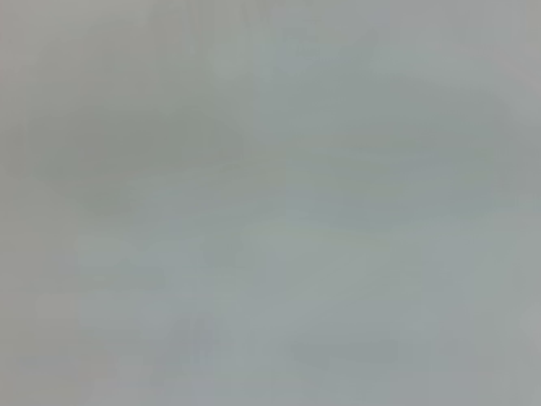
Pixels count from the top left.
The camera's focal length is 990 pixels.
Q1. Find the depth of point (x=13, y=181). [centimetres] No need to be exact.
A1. 49

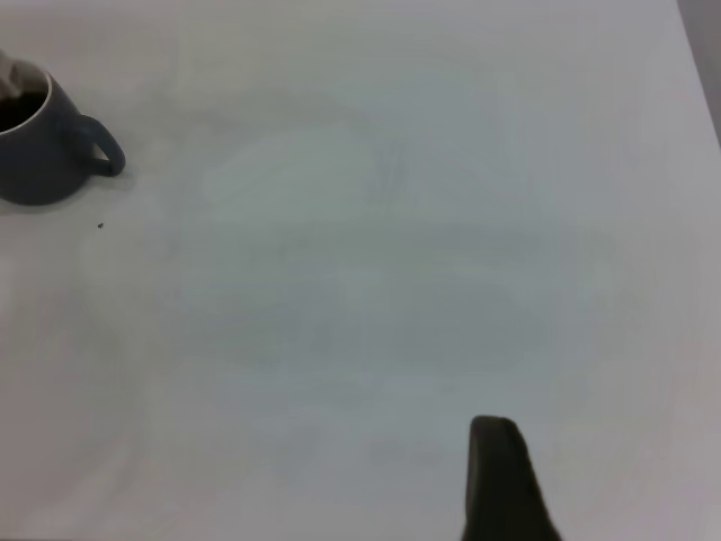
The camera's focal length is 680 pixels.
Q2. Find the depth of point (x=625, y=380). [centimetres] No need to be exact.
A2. 50

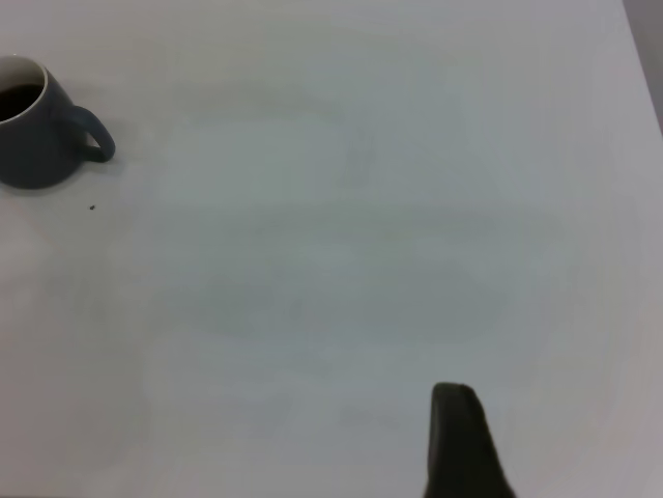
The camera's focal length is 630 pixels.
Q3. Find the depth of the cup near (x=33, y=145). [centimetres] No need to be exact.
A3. 52

